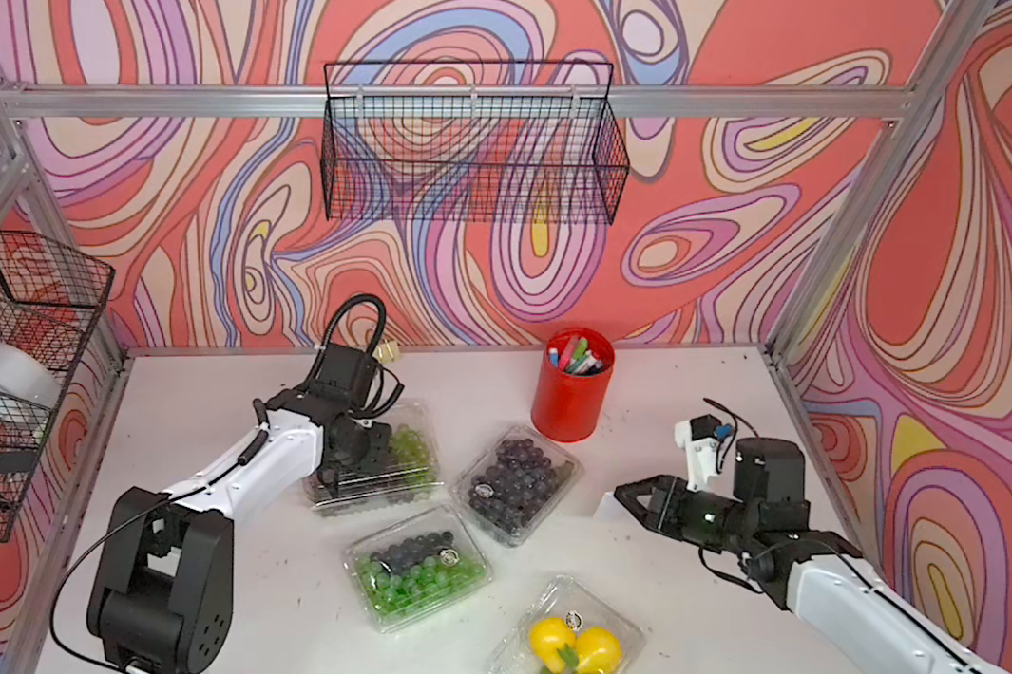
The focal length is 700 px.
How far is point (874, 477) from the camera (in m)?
1.023
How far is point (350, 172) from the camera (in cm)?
102.4
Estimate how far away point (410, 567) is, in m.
0.911
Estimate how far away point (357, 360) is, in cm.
78.0
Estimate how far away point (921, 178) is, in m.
0.931
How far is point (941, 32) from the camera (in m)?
0.847
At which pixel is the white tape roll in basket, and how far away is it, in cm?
(12, 371), 75.4 cm
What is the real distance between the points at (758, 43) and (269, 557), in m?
0.927
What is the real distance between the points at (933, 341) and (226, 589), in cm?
91.8
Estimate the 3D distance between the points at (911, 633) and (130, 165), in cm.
104.4
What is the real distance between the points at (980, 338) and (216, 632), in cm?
90.7
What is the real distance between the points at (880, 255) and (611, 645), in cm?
70.0
